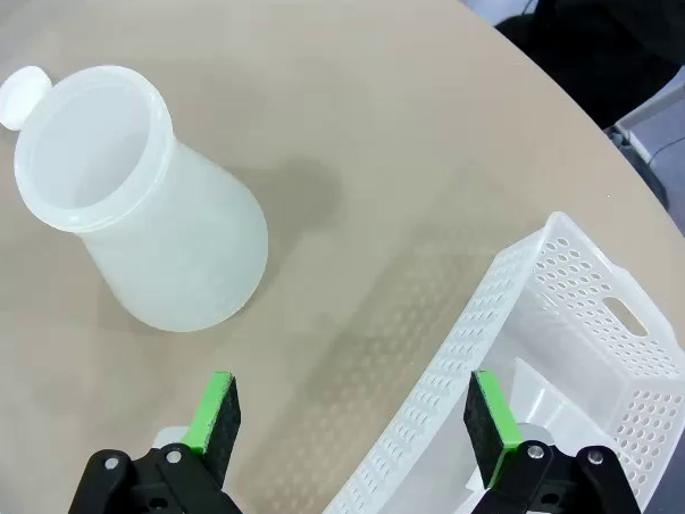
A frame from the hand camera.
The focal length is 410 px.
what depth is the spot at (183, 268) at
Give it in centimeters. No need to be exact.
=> Somewhere near 16 centimeters.
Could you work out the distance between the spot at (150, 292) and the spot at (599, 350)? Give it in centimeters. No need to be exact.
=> About 33 centimeters.
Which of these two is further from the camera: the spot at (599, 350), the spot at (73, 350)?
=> That's the spot at (599, 350).
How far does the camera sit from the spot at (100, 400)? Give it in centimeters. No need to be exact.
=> Roughly 23 centimeters.
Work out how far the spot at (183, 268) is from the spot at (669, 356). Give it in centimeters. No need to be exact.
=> 34 centimeters
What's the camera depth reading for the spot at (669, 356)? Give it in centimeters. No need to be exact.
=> Roughly 24 centimeters.
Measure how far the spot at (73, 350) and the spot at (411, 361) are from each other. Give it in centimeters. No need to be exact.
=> ~23 centimeters
